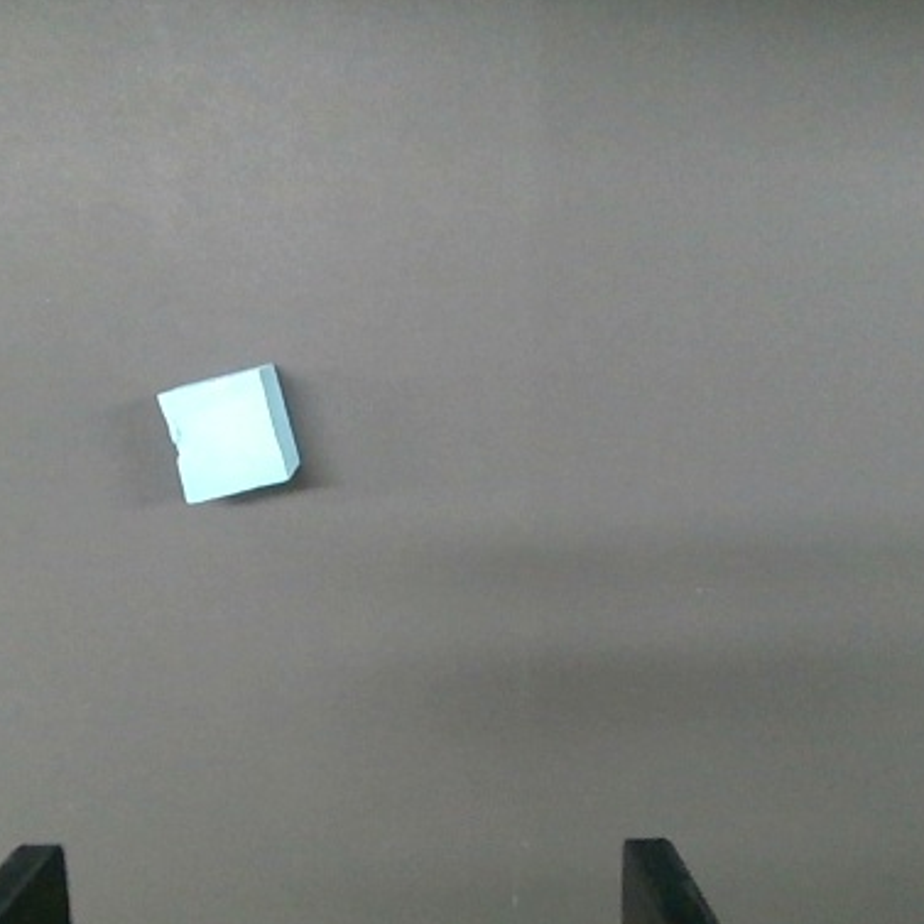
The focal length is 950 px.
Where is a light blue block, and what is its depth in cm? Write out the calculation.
Position in the image: (231, 425)
Opposite edges: (215, 377), (245, 491)
Size in the image = sqrt((245 - 215)^2 + (491 - 377)^2) = 118 px
Physical size: about 6.4 cm
Depth = focal length * physical size / size in the image = 950 * 6.4 / 118 = 51.5 cm
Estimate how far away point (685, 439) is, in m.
0.58
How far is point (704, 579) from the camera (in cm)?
59.9
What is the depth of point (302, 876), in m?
0.64
